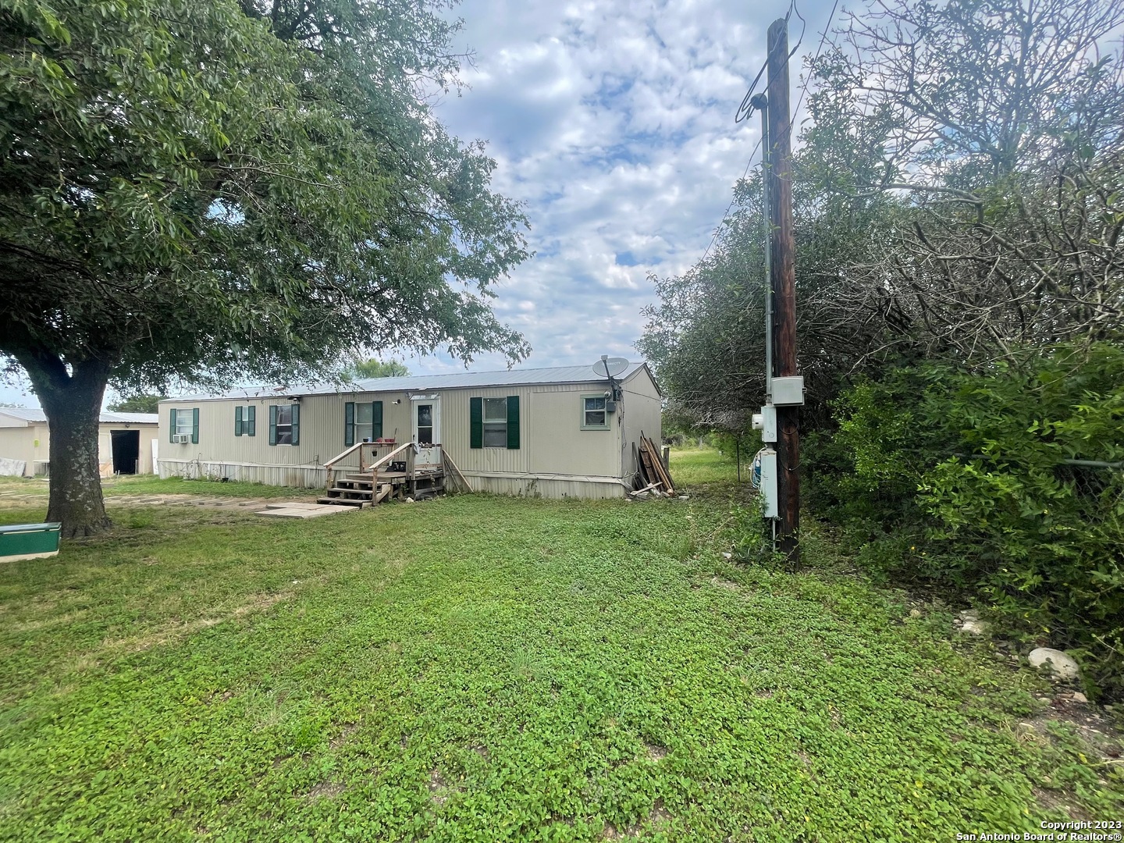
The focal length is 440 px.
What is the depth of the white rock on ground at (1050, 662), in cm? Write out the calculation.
Endpoints: (1028, 654), (1079, 673)
Actual span ≈ 32.0 cm
Span in the image = √((1079 - 1028)² + (673 - 654)²) = 54 px
Depth = focal length · actual span / span in the image = 440 · 32.0 / 54 = 260.7 cm
